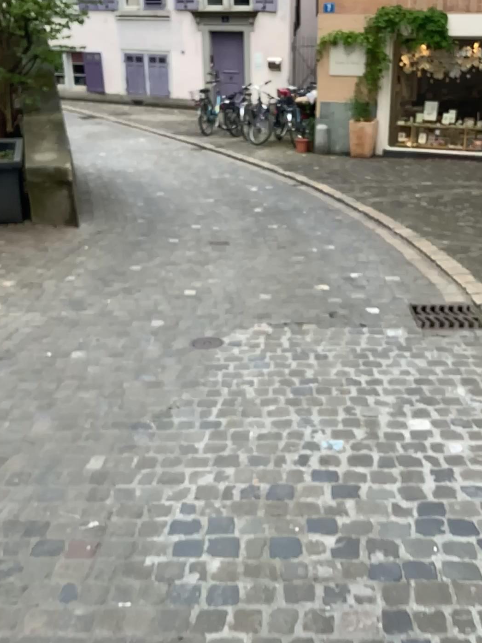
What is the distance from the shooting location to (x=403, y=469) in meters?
2.75

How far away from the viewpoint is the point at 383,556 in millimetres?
2293

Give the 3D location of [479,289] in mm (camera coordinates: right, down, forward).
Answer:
(1562, -206, 4800)

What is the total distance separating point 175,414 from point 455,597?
148cm

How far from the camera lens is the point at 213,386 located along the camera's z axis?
11.5 ft

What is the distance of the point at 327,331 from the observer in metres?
4.18

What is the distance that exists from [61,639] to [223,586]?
1.50 ft

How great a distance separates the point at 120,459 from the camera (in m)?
2.89

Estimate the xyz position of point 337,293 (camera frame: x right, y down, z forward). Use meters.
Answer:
(0.64, -0.19, 4.90)

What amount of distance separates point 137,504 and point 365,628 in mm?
920

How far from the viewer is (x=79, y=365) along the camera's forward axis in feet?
12.4

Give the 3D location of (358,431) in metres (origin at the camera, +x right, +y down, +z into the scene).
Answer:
(0.48, 0.45, 3.04)

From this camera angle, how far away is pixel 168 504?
2.60 metres

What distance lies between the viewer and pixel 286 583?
2200 millimetres

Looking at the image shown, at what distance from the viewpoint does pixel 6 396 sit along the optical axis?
11.3ft
